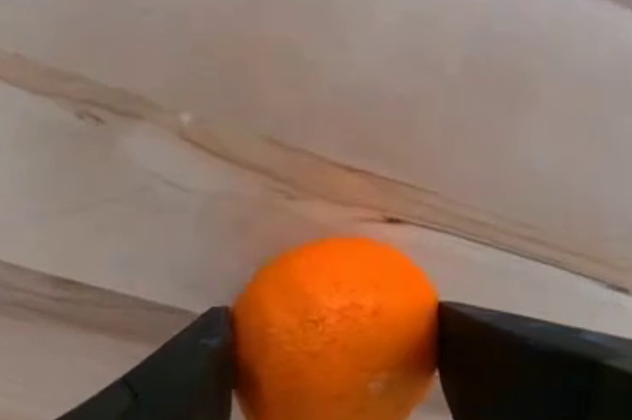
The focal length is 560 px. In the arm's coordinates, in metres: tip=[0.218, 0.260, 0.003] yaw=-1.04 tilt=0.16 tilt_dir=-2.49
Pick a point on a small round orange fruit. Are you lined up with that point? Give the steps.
Small round orange fruit: at (334, 343)
Going straight down, the gripper lands at: (336, 327)
Gap right in the picture ≈ -0.002 m
Gap up in the picture ≈ 0.006 m (measured parallel to the ground, though from here the point appears below the landing spot)
Picture right, in the arm's axes = (cos(yaw), sin(yaw)) = (cos(-1.04), sin(-1.04)) = (0.506, -0.862)
Picture up, in the arm's axes = (-sin(yaw), cos(yaw)) = (0.862, 0.506)
Move = gap right × picture right + gap up × picture up = -0.002 × (0.506, -0.862) + 0.006 × (0.862, 0.506) = (0.004, 0.005) m
Goal = tip + move = (0.218, 0.260) + (0.004, 0.005) = (0.222, 0.265) m
Distance to move = √(0.004² + 0.005²) = 0.006 m
Lined up (within 0.02 m)? 0.006 < 0.02, so yes
